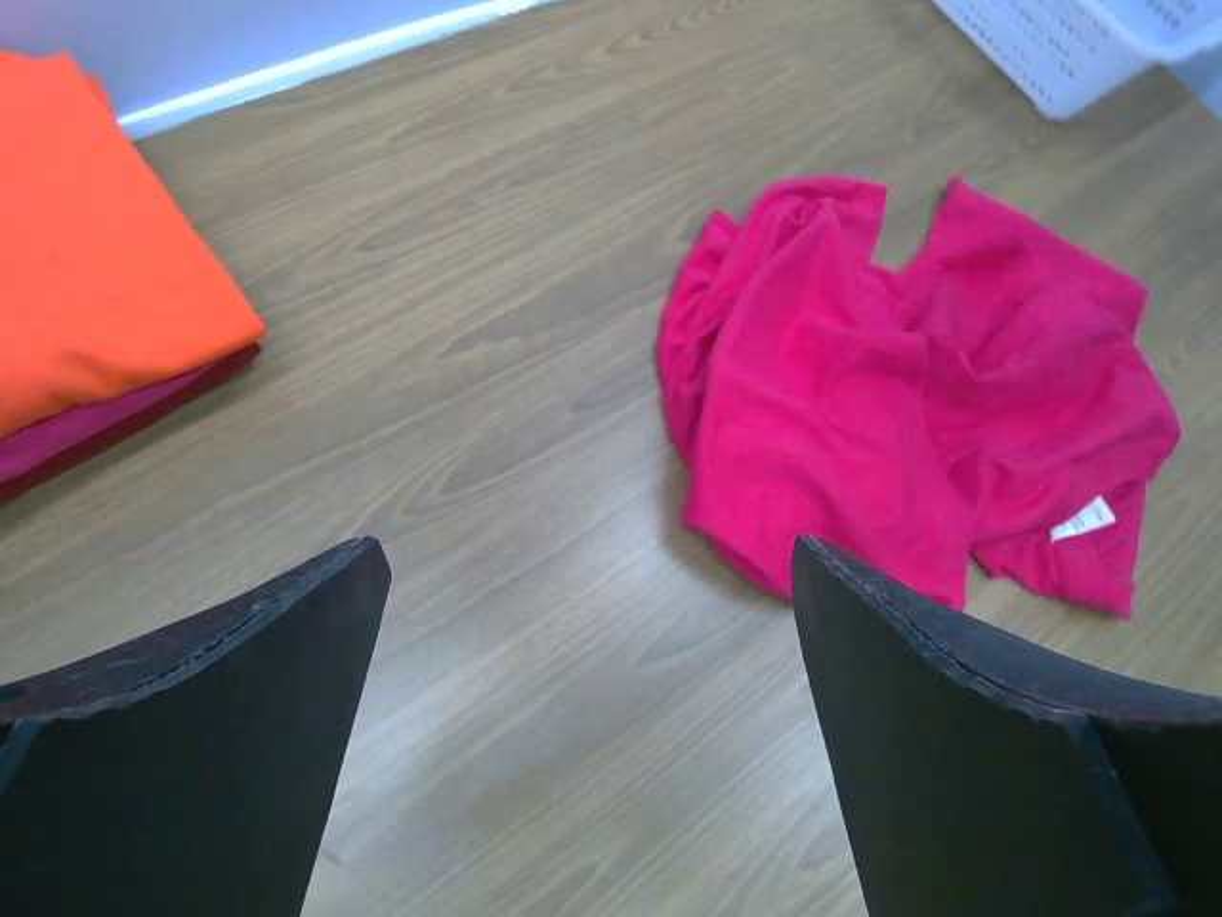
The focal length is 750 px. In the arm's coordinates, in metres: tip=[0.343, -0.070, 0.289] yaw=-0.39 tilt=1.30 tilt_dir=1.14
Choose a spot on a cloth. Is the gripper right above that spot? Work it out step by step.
Cloth: pixel (923, 415)
Where the gripper would land: (535, 700)
Error right in the picture: about 0.248 m
Error up in the picture: about 0.183 m
Picture right, in the arm's axes = (cos(yaw), sin(yaw)) = (cos(-0.39), sin(-0.39)) = (0.925, -0.380)
Picture up, in the arm's axes = (-sin(yaw), cos(yaw)) = (0.380, 0.925)
Move = error right * picture right + error up * picture up = 0.248 * (0.925, -0.380) + 0.183 * (0.380, 0.925) = (0.299, 0.075) m
Target = tip + move = (0.343, -0.070) + (0.299, 0.075) = (0.642, 0.005) m
Length of the move = sqrt(0.299^2 + 0.075^2) = 0.308 m
Lined up (within 0.02 m)? 0.308 >= 0.02, so no
